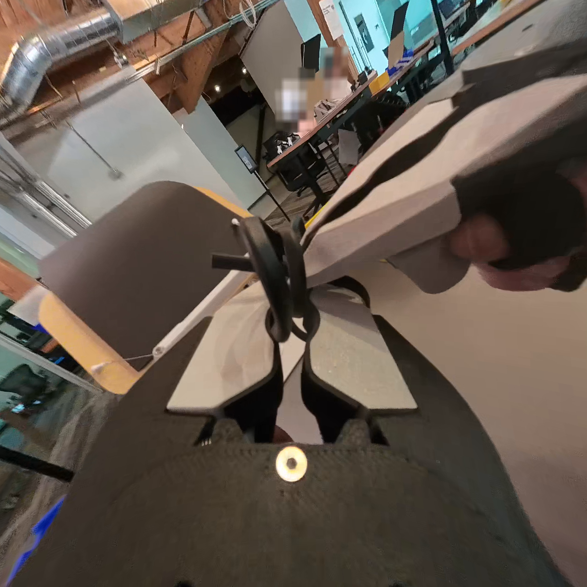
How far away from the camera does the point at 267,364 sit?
7.5 centimetres

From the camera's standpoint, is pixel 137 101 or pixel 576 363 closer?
pixel 576 363

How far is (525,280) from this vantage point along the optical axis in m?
0.113

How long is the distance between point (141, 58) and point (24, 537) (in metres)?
5.158

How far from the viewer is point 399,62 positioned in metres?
2.866

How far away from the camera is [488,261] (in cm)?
8.8

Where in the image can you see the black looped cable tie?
[282, 286]

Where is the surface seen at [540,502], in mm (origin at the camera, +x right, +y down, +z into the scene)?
(170, 143, 169)

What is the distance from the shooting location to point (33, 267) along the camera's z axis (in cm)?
321.7

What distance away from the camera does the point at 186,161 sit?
435.8 centimetres

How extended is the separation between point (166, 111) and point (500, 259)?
5.493 m

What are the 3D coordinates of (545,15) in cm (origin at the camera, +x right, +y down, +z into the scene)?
(9.3, -10.3, 9.1)

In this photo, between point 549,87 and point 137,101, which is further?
point 137,101

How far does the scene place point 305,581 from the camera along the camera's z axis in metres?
0.036

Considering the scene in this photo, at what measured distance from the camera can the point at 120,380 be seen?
1.058 feet

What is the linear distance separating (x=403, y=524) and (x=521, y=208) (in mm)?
88

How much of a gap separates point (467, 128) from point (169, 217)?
474mm

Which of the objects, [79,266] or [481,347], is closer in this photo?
[481,347]
